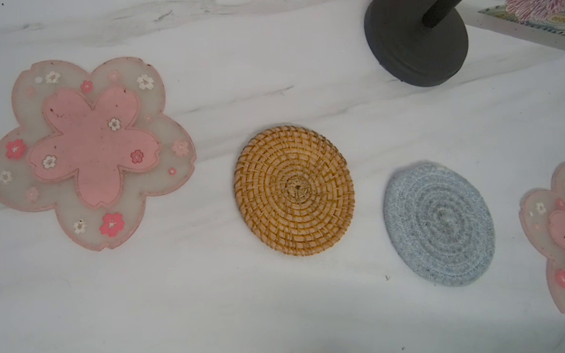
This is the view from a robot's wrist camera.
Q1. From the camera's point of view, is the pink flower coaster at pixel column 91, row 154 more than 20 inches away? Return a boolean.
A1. false

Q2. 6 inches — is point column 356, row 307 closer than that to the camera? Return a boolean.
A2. false

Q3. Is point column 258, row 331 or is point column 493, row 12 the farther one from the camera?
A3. point column 493, row 12

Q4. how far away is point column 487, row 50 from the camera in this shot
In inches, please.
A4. approx. 17.0 inches

